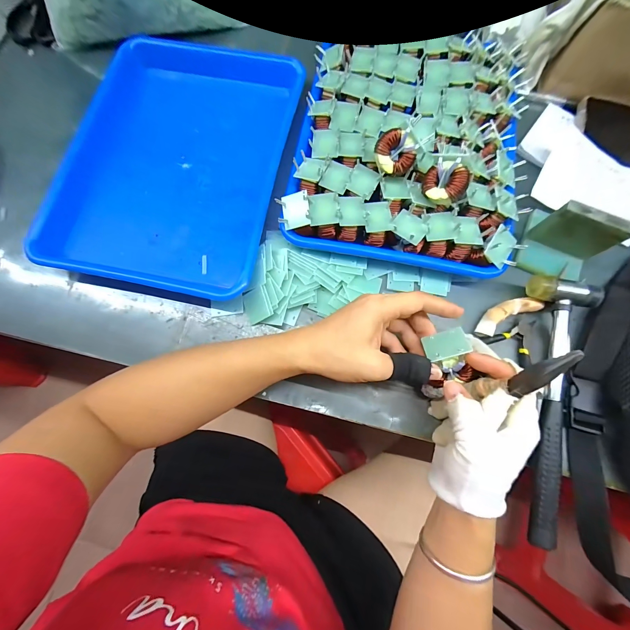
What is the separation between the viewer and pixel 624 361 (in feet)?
0.880

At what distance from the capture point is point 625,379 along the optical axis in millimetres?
262

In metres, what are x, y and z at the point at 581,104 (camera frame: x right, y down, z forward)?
(0.344, -0.272, 0.366)

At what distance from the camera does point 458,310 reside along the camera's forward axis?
9.56 inches

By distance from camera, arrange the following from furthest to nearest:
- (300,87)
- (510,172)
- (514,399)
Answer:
(300,87), (510,172), (514,399)

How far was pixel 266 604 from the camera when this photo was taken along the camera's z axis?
251mm

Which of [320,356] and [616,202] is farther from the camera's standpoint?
[616,202]

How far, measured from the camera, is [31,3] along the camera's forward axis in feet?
1.374

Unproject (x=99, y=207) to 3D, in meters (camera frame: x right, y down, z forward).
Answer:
(-0.254, -0.127, 0.335)

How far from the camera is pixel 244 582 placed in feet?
0.798

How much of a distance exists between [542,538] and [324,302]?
0.287m

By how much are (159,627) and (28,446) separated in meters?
0.145

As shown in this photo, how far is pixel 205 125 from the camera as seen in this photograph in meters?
0.369

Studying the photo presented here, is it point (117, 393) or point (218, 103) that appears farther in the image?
point (218, 103)

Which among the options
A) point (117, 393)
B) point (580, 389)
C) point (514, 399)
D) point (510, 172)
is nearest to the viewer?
point (514, 399)

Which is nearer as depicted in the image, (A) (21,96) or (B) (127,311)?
(B) (127,311)

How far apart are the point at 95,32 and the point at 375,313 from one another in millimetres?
543

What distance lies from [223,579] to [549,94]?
658 mm

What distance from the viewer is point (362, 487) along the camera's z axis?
18.37 inches

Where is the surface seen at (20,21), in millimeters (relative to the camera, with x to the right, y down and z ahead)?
(-427, -425, 411)

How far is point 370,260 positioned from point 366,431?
2.737 ft

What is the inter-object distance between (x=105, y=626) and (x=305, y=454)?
0.386 meters

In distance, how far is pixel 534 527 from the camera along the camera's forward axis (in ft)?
0.830
